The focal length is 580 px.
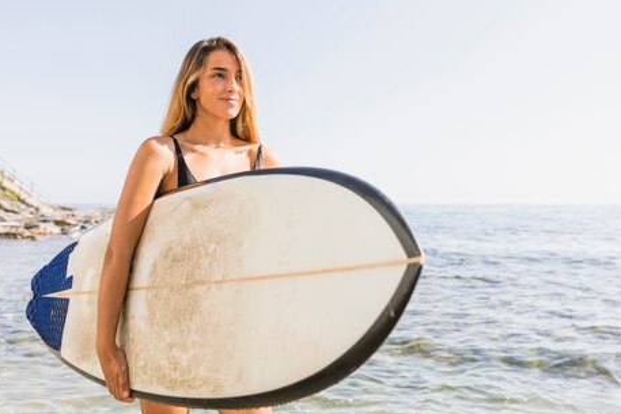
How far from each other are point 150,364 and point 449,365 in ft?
14.1

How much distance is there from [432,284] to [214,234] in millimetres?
10249

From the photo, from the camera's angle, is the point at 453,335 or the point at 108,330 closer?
the point at 108,330

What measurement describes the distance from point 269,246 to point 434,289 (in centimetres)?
950

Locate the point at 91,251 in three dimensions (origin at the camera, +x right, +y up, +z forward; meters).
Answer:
(-0.99, -0.20, 2.68)

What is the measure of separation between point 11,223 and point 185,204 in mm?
31279

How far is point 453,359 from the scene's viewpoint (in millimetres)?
6080

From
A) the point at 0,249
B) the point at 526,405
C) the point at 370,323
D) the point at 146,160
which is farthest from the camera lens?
the point at 0,249

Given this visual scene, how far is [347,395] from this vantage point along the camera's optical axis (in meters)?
4.96

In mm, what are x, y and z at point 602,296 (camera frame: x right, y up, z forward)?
(5165, -1589, 9986)

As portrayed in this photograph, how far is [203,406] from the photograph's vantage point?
2.07 m

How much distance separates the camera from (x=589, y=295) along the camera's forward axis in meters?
10.1

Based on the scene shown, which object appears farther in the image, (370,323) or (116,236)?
(116,236)

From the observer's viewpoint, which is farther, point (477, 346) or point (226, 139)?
point (477, 346)

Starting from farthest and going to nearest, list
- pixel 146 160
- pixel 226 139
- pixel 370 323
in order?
pixel 226 139
pixel 146 160
pixel 370 323

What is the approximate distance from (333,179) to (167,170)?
672 mm

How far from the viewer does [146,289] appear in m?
2.22

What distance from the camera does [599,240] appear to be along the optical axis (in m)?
24.1

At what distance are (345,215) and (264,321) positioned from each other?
461 millimetres

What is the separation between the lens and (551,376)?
5.41 m

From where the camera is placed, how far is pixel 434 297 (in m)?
10.0

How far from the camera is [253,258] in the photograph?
80.2 inches

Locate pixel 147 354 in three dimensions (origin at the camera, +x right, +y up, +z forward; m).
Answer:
(-0.60, -0.54, 2.19)
